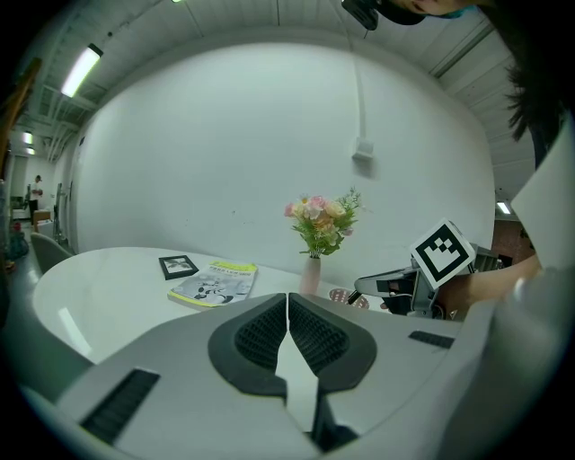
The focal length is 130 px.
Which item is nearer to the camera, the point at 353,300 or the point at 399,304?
the point at 399,304

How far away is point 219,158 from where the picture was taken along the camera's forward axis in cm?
56.0

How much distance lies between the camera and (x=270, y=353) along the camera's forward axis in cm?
7.7

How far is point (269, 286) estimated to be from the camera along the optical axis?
1.463ft

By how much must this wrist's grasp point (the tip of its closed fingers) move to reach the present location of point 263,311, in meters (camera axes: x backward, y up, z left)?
(0.032, 0.001, 0.023)

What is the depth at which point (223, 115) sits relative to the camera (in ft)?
1.752

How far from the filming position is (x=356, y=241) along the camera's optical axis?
1.890 ft

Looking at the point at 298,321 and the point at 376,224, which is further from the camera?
the point at 376,224

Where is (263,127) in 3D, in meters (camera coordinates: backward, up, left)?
(-0.538, 0.474, 0.109)

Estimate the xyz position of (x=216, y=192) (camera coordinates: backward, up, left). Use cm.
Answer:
(-57.7, 16.9, 32.6)

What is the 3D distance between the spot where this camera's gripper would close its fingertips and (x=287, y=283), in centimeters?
40.7

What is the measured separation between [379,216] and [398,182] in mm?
207

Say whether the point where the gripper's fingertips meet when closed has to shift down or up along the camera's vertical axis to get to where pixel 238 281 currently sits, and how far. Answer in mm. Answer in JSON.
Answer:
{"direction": "down", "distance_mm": 118}

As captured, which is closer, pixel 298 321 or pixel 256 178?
pixel 298 321

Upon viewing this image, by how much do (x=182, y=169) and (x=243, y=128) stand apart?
376 millimetres

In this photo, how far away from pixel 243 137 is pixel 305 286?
0.675 metres

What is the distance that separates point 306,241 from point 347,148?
0.494 metres

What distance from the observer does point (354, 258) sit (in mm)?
583

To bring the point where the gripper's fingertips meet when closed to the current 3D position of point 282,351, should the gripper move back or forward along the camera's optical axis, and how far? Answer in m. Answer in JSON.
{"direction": "forward", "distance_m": 0.095}

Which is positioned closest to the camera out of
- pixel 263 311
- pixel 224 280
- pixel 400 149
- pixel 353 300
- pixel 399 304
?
pixel 263 311

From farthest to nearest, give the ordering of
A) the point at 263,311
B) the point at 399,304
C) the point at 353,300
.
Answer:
the point at 353,300
the point at 399,304
the point at 263,311

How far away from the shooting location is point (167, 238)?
611 millimetres

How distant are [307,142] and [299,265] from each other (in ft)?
1.818

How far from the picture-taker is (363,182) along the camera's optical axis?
21.67 inches

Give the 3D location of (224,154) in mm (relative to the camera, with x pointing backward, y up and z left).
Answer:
(-557, 353, 296)

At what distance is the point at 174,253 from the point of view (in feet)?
1.766

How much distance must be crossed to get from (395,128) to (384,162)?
245 millimetres
